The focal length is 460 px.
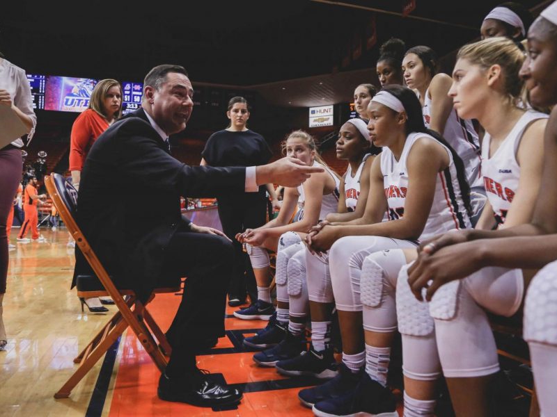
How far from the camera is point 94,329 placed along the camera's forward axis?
121 inches

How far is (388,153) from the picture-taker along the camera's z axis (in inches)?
86.1

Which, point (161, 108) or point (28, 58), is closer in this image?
point (161, 108)

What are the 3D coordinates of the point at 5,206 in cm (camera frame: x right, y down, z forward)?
(-150, -1, 255)

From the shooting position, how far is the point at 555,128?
1086 mm

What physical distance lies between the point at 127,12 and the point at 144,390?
45.9ft

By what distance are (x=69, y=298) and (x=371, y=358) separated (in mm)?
3364

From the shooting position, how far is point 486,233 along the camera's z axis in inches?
41.2

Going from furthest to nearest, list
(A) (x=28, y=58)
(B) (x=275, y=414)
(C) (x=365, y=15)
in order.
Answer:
(A) (x=28, y=58), (C) (x=365, y=15), (B) (x=275, y=414)

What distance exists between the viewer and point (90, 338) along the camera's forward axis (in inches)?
112

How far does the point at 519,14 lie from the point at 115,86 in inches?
106

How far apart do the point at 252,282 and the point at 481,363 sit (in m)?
3.24

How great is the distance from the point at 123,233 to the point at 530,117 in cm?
159

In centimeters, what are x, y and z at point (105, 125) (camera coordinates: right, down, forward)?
(-127, -61, 339)

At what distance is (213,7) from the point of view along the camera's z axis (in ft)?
43.2

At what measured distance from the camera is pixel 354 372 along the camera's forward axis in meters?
1.77

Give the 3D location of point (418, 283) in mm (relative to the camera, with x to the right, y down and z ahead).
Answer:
(298, 161, 968)

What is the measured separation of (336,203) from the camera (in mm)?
3377

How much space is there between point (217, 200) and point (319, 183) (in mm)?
1442

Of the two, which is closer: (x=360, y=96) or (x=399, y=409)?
(x=399, y=409)

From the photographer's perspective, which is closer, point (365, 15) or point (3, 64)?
point (3, 64)

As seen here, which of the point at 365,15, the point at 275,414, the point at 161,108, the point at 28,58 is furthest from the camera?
the point at 28,58

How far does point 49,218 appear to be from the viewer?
625 inches
